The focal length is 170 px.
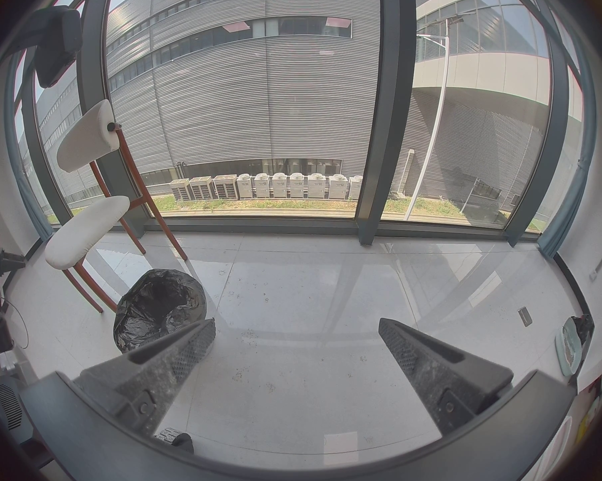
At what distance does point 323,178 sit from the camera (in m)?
0.848

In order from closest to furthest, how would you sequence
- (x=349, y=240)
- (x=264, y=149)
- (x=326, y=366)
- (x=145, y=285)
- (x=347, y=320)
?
1. (x=145, y=285)
2. (x=326, y=366)
3. (x=347, y=320)
4. (x=264, y=149)
5. (x=349, y=240)

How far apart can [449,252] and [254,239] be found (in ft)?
3.859

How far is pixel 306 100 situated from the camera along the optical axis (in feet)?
2.011

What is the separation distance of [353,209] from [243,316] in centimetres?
77.6

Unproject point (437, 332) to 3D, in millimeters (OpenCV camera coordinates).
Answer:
(552, 371, 539)

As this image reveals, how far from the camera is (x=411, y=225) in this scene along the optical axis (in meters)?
0.972

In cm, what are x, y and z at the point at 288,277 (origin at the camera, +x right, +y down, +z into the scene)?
(-5.5, 16.2, 75.4)

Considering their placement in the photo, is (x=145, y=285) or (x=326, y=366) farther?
(x=326, y=366)

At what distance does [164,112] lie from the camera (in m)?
0.597

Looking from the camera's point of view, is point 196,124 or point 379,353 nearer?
point 379,353

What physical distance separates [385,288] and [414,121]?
78.8 cm

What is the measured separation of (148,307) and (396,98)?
3.416ft

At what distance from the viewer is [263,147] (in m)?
0.751

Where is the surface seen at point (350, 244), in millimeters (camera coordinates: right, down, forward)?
(263, 20, 915)

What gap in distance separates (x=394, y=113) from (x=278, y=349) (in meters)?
0.923

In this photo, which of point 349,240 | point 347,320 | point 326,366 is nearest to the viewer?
point 326,366

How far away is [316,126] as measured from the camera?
27.01 inches

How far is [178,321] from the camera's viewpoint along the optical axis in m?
0.337

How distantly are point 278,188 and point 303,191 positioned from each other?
0.438 feet

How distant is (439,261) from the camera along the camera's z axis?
824 mm

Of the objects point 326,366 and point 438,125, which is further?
point 438,125

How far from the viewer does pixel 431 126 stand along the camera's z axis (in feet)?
2.045
